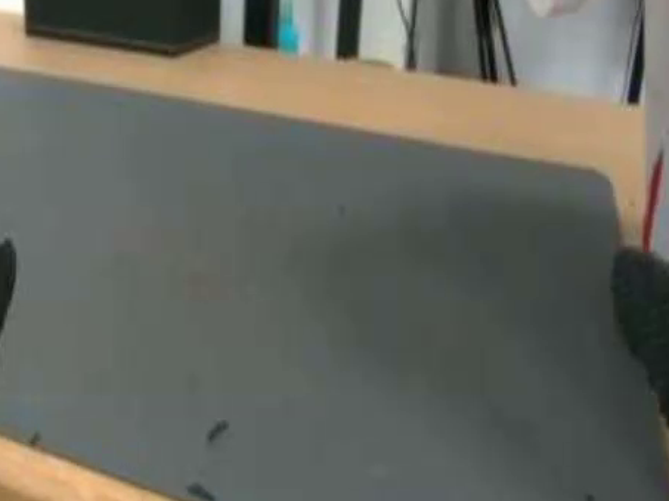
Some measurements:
i need the depth for the spot at (468, 49)
[a] 313 cm [b] 556 cm
Answer: [a] 313 cm
How far back from the lens is the spot at (403, 382)?
[a] 56 cm [b] 31 cm
Answer: [b] 31 cm
Tell which is farther away: the spot at (203, 118) or the spot at (654, 342).
[a] the spot at (654, 342) [b] the spot at (203, 118)
Answer: [b] the spot at (203, 118)
Who is nearer to the camera, the spot at (598, 152) or the spot at (522, 319)?
[a] the spot at (598, 152) [b] the spot at (522, 319)
Answer: [b] the spot at (522, 319)
Depth to the spot at (567, 234), please.
[a] 21 cm [b] 45 cm
Answer: [b] 45 cm
Compute the norm of the vector from the spot at (403, 382) to the spot at (567, 234).
[a] 13 cm [b] 28 cm [c] 40 cm [d] 19 cm
Answer: [d] 19 cm
The spot at (203, 118) to the spot at (468, 49), how far?
[a] 401 cm [b] 268 cm
Answer: [b] 268 cm
